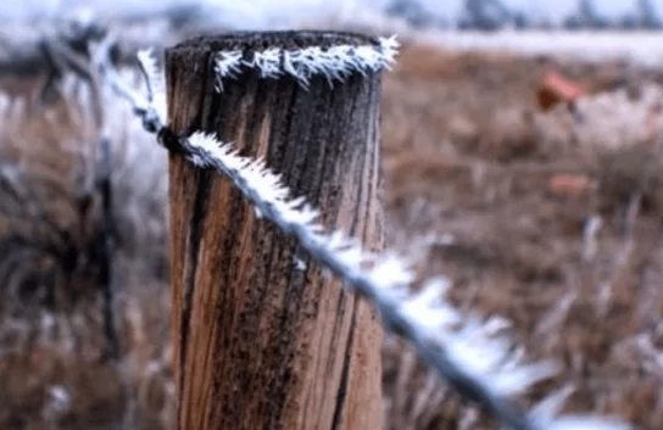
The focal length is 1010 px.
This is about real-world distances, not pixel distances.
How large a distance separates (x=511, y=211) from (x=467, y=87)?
6.16 m

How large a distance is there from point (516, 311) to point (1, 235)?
1984 millimetres

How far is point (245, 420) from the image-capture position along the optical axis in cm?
72

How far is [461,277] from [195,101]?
3.57 meters

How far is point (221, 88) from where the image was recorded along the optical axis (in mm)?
680

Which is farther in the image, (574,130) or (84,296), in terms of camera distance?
(574,130)

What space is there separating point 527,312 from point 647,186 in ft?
6.54

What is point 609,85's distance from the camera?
36.2 feet

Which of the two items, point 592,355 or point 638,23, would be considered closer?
point 592,355

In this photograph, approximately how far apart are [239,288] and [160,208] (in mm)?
3286

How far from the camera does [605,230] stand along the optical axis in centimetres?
497

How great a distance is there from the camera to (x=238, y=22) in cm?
996

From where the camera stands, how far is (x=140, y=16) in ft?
41.1

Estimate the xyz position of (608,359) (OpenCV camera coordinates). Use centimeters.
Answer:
(90, 47, 332)

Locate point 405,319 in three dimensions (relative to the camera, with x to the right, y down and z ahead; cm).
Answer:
(2, 4, 34)

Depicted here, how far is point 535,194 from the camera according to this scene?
223 inches

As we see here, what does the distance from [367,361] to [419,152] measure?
5.89 metres

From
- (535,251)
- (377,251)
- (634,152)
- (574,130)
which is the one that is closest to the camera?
(377,251)

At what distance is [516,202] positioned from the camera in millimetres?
5509

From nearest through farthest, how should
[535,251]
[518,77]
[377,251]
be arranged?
1. [377,251]
2. [535,251]
3. [518,77]

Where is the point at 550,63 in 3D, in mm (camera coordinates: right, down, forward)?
(2820, -1950, 13206)

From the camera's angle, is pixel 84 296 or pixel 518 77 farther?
pixel 518 77

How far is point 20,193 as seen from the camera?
3.71m
